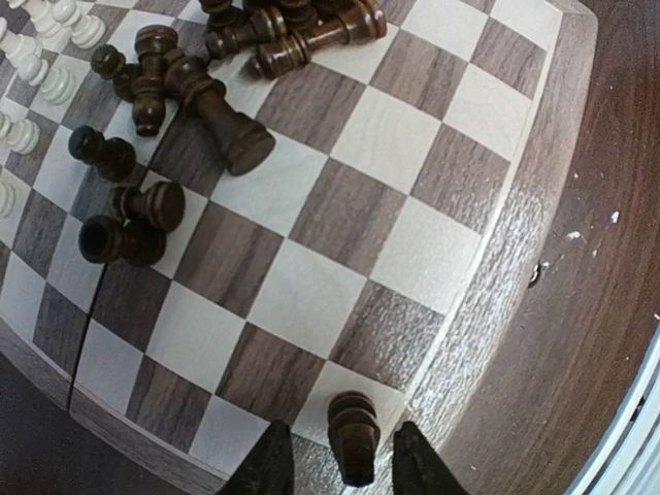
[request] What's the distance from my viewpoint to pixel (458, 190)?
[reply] 114 mm
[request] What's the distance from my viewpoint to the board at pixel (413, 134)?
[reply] 113 mm
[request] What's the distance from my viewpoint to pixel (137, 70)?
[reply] 100 mm
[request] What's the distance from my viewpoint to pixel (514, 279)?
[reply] 114 mm
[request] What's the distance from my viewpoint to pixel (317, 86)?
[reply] 112 mm
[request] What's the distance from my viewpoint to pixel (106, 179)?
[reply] 108 mm
